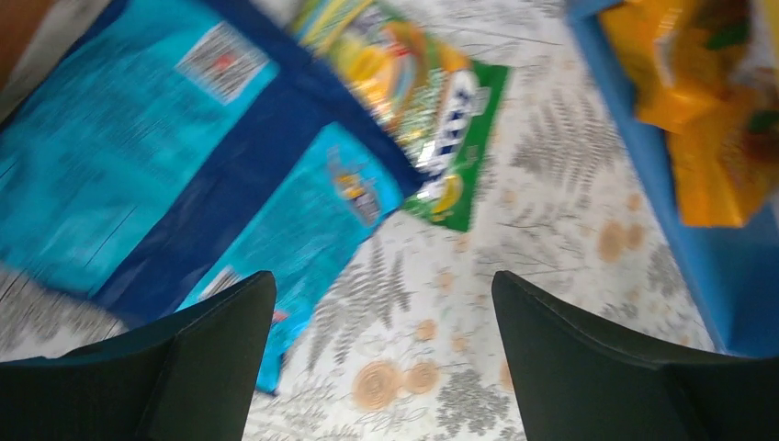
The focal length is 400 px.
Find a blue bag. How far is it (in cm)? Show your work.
Pixel: (204, 169)
Opposite edges: (104, 307), (294, 43)
Span in pixels = √((294 − 104)² + (307 − 43)²) = 325 px
Physical span ≈ 17.1 cm
Depth = focal length × physical span ÷ span in pixels = 400 × 17.1 ÷ 325 = 21.0 cm
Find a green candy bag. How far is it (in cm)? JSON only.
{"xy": [428, 91], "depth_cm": 27.0}
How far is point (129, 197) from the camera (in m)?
0.190
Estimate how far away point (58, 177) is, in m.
0.176
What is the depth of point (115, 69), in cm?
18.0
